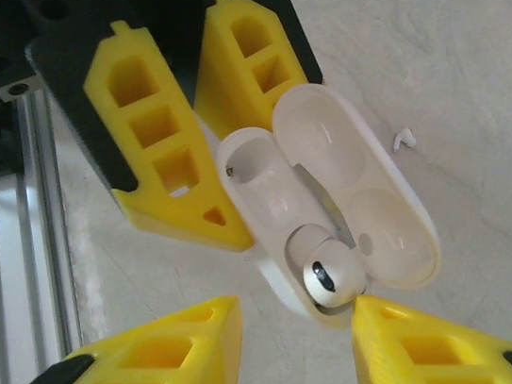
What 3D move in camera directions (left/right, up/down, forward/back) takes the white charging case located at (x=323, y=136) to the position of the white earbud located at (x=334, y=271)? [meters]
right 0.002, down 0.034, back 0.007

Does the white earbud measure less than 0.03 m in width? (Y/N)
Y

